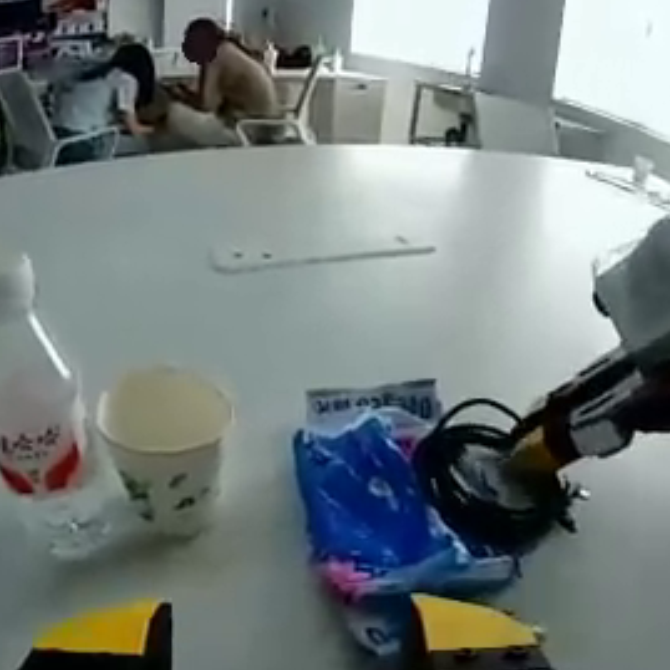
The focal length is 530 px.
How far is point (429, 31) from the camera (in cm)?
328.7
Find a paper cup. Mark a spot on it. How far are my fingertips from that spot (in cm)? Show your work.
Where the fingertips would meet: pixel (276, 576), depth: about 12.4 cm
Paper cup: pixel (163, 422), depth: about 28.4 cm
Forward = object depth - fingertip depth = 28.4 - 12.4 = 16.0 cm
Right of the fingertips: about -6.6 cm
Down from the fingertips: about -2.4 cm
Distance = sqrt(forward^2 + right^2 + down^2) = sqrt(16.0^2 + (-6.6)^2 + (-2.4)^2) = 17.5 cm
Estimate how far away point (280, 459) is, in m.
0.35
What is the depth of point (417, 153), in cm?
117.5
